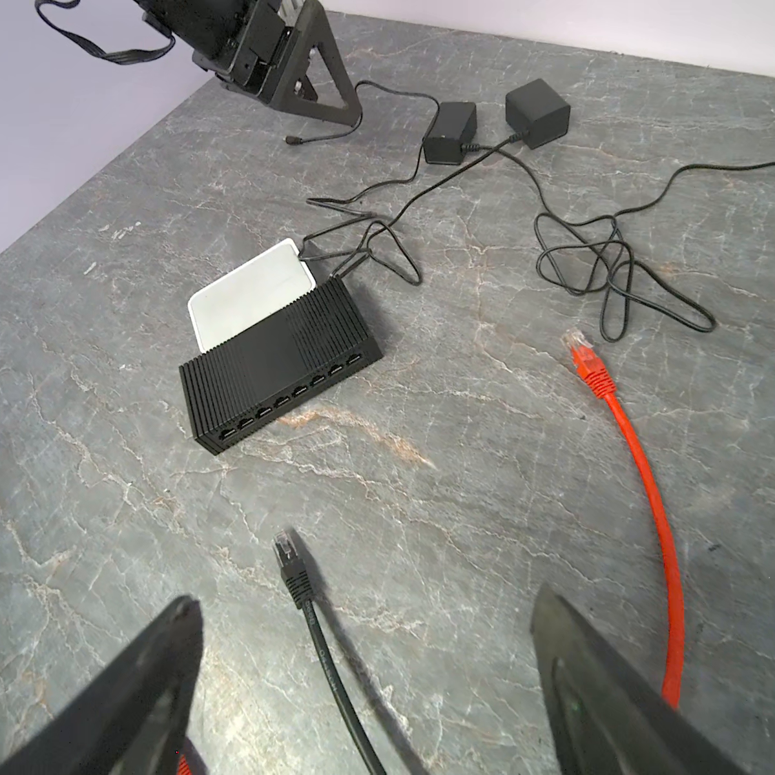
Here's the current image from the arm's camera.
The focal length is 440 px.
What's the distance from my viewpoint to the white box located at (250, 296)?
Close to 35.6 centimeters.
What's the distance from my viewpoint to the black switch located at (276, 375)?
Close to 30.4 centimeters.
